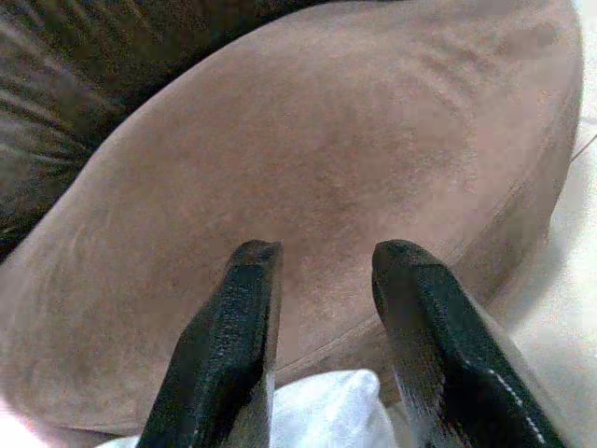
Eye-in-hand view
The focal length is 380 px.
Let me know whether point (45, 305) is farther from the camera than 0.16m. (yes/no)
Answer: yes
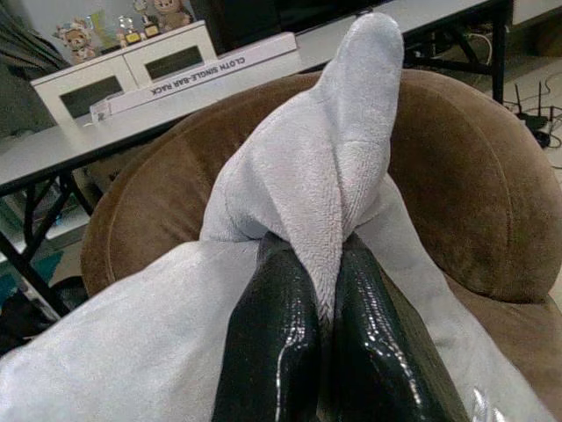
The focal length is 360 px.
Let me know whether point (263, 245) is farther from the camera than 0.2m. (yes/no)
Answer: no
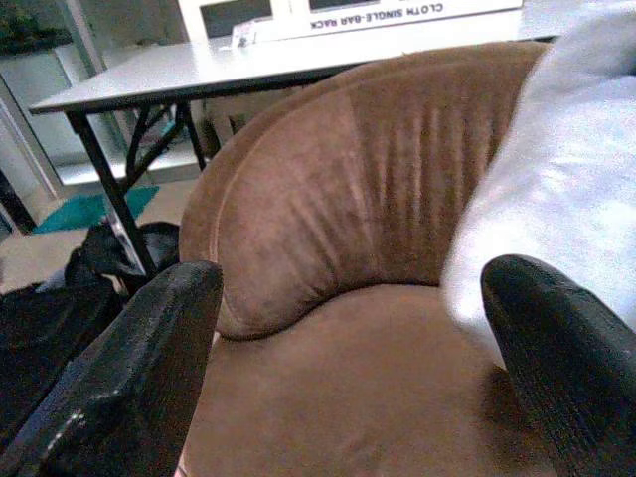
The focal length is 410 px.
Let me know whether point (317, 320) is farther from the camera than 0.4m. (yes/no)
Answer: yes
